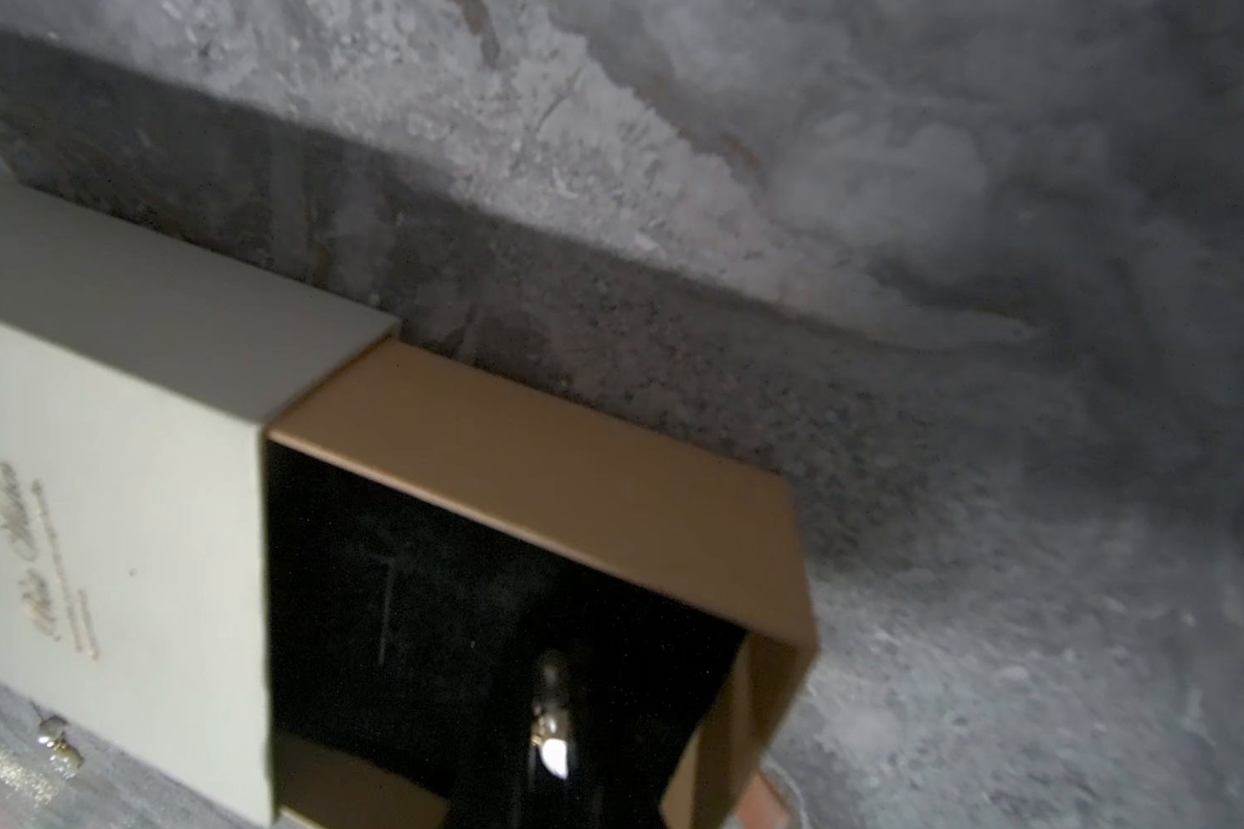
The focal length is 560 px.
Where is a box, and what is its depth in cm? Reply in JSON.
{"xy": [64, 378], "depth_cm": 7.7}
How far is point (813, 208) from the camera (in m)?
0.075
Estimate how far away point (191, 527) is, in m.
0.082
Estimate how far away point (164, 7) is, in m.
0.093
